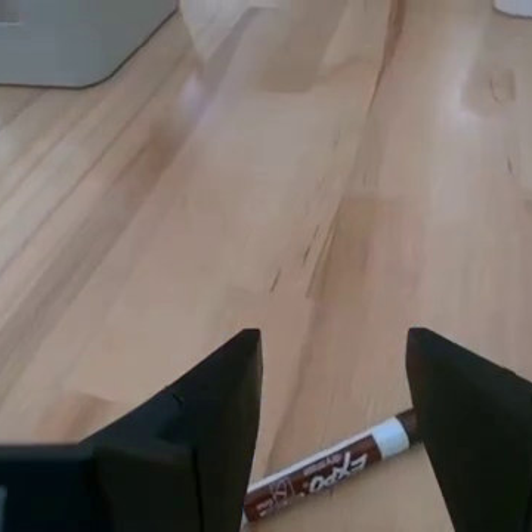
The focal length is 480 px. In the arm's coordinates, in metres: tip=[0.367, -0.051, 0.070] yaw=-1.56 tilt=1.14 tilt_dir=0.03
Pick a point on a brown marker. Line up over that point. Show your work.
Brown marker: at (377, 444)
Going straight down, the gripper lands at: (336, 477)
Offset right in the picture: about 0.014 m
Offset up in the picture: about 0.011 m
Picture right, in the arm's axes = (cos(yaw), sin(yaw)) = (cos(-1.56), sin(-1.56)) = (0.011, -1.000)
Picture up, in the arm's axes = (-sin(yaw), cos(yaw)) = (1.000, 0.011)
Move = offset right * picture right + offset up * picture up = 0.014 * (0.011, -1.000) + 0.011 * (1.000, 0.011) = (0.011, -0.014) m
Goal = tip + move = (0.367, -0.051) + (0.011, -0.014) = (0.378, -0.065) m
Distance to move = sqrt(0.011^2 + (-0.014)^2) = 0.018 m
Lined up before the move (within 0.02 m)? 0.018 < 0.02, so yes
